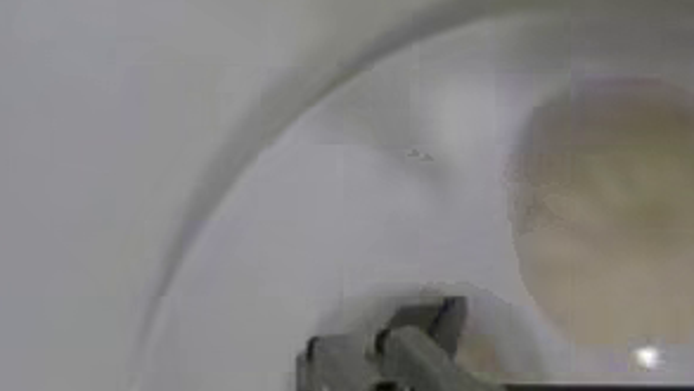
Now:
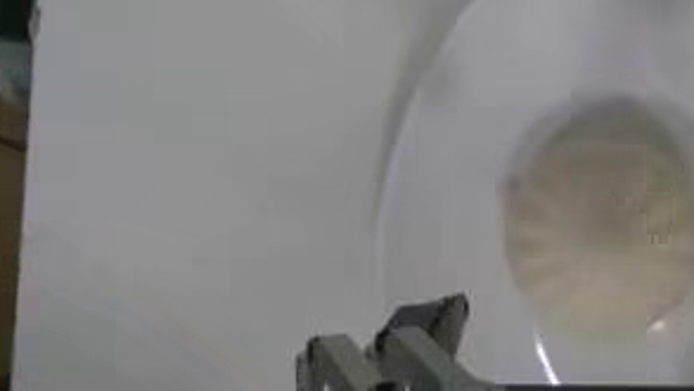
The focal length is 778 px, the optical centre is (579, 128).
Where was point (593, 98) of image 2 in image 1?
[379, 303]
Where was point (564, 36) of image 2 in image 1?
[336, 237]
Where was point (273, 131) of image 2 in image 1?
out of view
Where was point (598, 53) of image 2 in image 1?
[380, 251]
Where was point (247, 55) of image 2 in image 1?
out of view
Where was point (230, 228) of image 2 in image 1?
out of view
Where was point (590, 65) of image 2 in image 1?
[373, 265]
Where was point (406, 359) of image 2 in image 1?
on the gripper
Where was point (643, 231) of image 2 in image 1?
out of view
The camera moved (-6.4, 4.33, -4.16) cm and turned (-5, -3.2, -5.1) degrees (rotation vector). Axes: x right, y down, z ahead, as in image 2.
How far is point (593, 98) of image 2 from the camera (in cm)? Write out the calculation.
Match in image 1: (379, 303)
Lens distortion: small
Without the rotation = (379, 303) rotated by (5, 3.2, 5.1) degrees = (416, 215)
Disparity in x = 416 - 593 = -177 px
Pixels from centre = 416 - 579 = -163 px
Depth = (focal length × move right - pixels from centre × move ahead) / disparity = (778 × (-6.4) - (-163) × (-4.16)) / (-177) = (-4979.2 - 678.08) / (-177) = -5657.28 / (-177) = 32.0 cm
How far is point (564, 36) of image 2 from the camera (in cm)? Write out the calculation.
Match in image 1: (336, 237)
Lens distortion: small
Without the rotation = (336, 237) rotated by (5, 3.2, 5.1) degrees = (379, 148)
Disparity in x = 379 - 564 = -185 px
Pixels from centre = 379 - 579 = -200 px
Depth = (focal length × move right - pixels from centre × move ahead) / disparity = (778 × (-6.4) - (-200) × (-4.16)) / (-185) = (-4979.2 - 832) / (-185) = -5811.2 / (-185) = 31.4 cm
